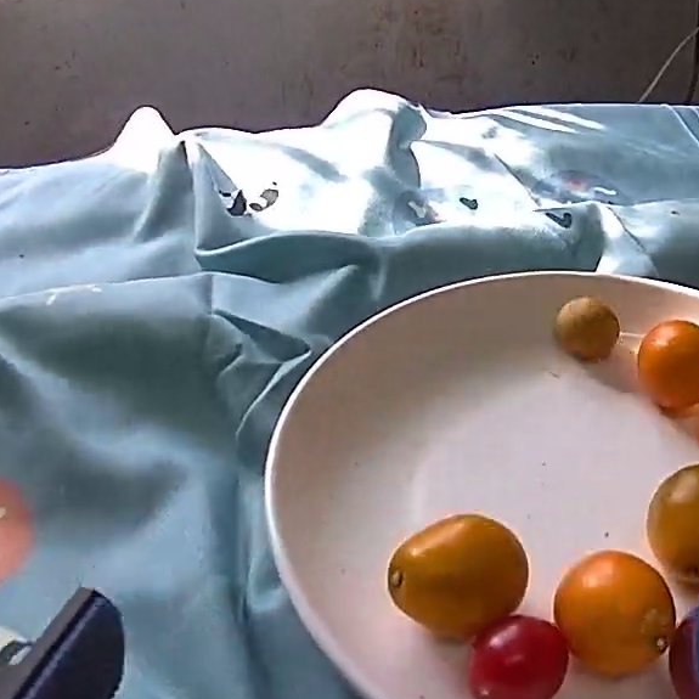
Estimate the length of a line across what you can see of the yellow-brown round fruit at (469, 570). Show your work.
Real span ≈ 4.0 cm
Endpoints: (401, 611), (518, 541)
Span in pixels = √((518 − 401)² + (611 − 541)²) = 136 px
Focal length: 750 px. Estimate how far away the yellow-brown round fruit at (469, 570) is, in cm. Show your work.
Distance = focal length × real span / span in pixels = 750 × 4.0 / 136 = 22.1 cm
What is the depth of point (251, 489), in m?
0.280
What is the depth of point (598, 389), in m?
0.321
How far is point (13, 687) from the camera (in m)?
0.081
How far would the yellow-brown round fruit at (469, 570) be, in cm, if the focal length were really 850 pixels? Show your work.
Distance = focal length × real span / span in pixels = 850 × 4.0 / 136 = 25.0 cm
